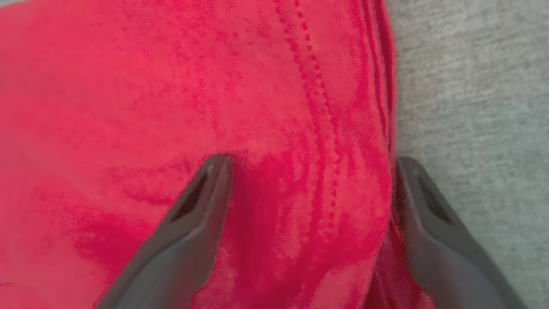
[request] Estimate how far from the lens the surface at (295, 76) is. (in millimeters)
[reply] 96 millimeters from the camera.
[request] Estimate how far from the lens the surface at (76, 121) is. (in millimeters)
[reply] 129 millimeters from the camera.
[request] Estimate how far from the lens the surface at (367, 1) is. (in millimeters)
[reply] 85 millimeters from the camera.
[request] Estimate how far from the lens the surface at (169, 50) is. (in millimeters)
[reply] 110 millimeters from the camera.
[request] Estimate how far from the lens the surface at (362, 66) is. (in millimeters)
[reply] 89 millimeters from the camera.
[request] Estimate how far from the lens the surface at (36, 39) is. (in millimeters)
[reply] 128 millimeters from the camera.
